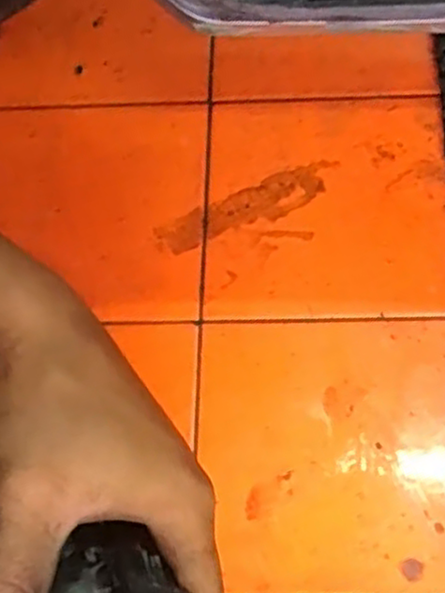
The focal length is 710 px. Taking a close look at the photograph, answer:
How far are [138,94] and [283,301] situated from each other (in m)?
0.238

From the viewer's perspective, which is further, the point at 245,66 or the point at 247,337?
the point at 245,66

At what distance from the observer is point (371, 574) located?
18.67 inches

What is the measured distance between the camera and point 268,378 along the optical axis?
53.0cm

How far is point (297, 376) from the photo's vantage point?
52.9cm

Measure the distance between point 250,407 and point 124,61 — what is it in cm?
33.9

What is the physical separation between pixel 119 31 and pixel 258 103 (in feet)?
0.485

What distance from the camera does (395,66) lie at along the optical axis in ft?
2.041

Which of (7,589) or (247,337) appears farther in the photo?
(247,337)

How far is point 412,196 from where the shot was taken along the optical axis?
0.567 m

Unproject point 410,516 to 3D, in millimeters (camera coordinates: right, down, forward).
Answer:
(132, 155, 483)

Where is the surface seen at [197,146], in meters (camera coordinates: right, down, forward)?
(-0.020, -0.128, 0.616)

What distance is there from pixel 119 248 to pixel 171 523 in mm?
370

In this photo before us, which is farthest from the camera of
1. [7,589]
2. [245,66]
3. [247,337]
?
[245,66]

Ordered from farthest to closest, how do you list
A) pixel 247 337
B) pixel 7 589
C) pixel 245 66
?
pixel 245 66
pixel 247 337
pixel 7 589

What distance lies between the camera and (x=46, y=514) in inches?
8.96

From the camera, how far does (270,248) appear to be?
570 millimetres

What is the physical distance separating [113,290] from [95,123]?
6.45 inches

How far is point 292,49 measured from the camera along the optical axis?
0.618 meters

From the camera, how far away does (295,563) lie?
0.485 metres

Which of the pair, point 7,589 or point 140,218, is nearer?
point 7,589

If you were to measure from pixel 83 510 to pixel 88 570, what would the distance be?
49mm

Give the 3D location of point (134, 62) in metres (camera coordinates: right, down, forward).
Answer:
(-0.076, -0.209, 0.656)
